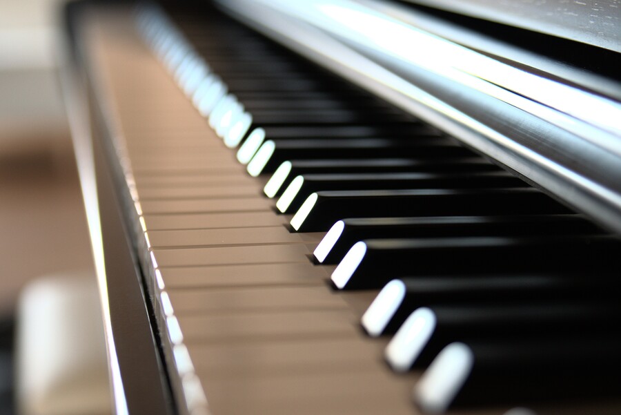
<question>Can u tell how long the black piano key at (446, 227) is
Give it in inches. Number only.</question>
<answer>3.5</answer>
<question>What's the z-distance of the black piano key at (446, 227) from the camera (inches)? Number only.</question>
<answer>14.4</answer>
